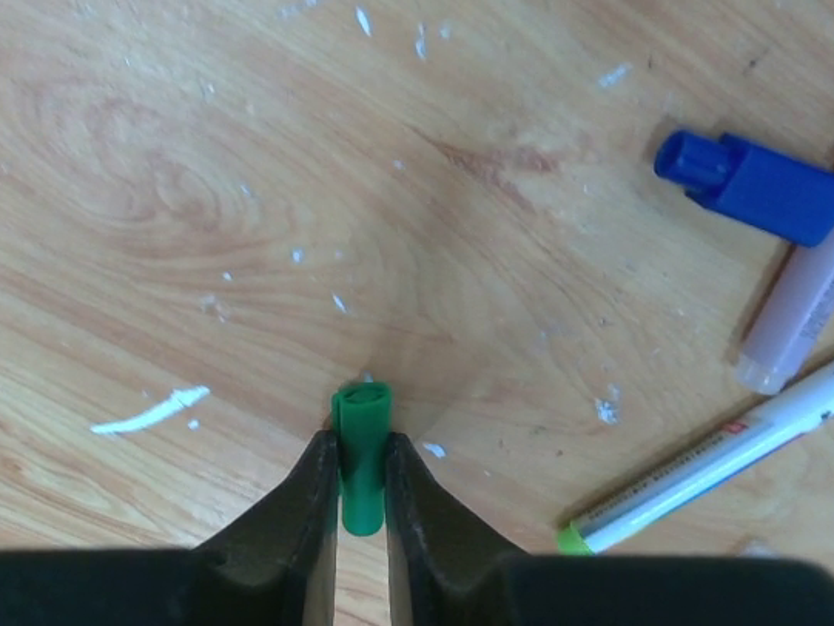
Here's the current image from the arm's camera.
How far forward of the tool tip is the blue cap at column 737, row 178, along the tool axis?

around 12 millimeters

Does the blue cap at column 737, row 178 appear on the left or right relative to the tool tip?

right

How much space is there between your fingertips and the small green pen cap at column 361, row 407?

around 19 millimeters

